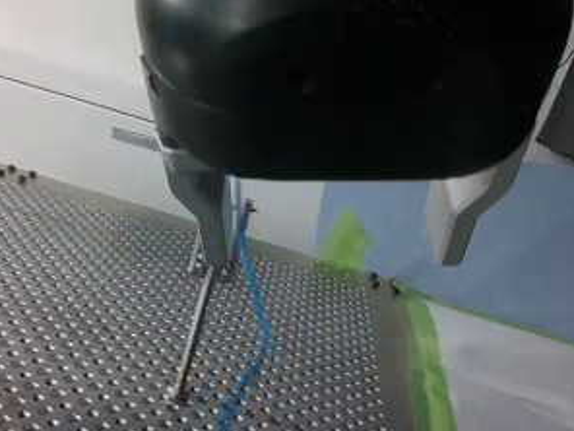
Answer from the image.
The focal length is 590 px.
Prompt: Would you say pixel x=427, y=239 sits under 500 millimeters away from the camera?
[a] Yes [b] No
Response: b

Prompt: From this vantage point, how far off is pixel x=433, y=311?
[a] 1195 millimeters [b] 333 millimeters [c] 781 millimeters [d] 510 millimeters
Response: c

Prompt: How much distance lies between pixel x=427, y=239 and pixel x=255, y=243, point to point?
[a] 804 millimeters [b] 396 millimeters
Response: b

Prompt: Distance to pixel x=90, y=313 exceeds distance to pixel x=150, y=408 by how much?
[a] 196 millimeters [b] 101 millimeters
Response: b

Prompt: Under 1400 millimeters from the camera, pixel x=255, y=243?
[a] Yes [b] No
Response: a

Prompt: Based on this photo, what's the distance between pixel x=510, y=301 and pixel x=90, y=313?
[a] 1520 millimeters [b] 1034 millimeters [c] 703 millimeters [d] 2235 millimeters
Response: c

